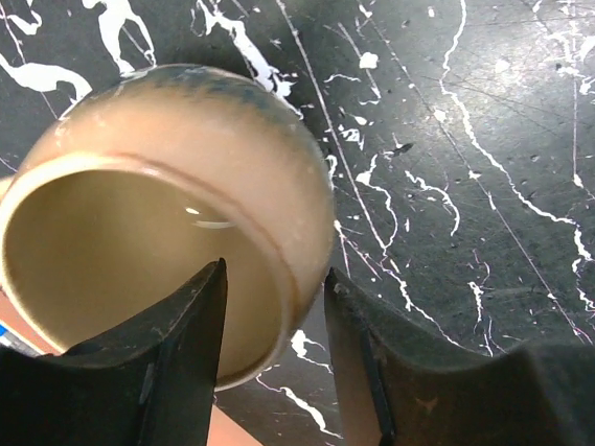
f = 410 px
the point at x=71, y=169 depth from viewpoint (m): 0.091
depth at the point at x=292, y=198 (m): 0.107
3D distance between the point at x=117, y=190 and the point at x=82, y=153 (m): 0.067
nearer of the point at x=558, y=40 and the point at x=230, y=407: point at x=558, y=40
